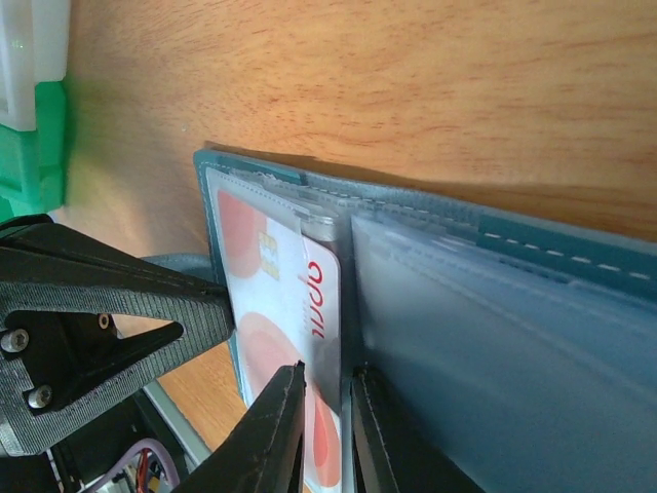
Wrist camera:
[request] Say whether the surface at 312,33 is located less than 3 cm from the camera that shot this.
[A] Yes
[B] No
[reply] B
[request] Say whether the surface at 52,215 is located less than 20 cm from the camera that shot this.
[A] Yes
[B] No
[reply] B
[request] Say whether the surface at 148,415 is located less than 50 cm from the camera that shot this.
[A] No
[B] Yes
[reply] B
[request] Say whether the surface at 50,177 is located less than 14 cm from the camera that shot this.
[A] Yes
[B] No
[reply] B
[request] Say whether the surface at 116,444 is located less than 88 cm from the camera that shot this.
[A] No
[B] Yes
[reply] B
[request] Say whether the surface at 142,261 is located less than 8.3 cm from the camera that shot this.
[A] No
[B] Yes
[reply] A
